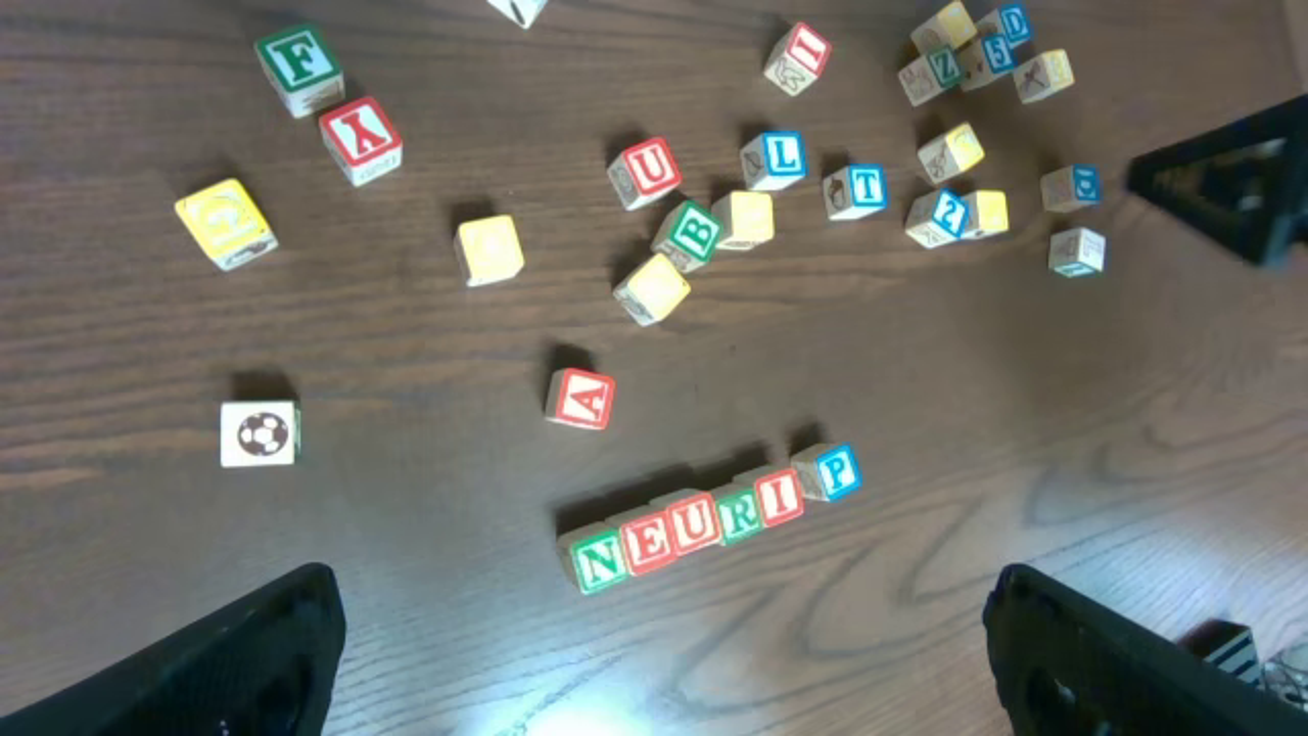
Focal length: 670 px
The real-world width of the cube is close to 1.5 inches.
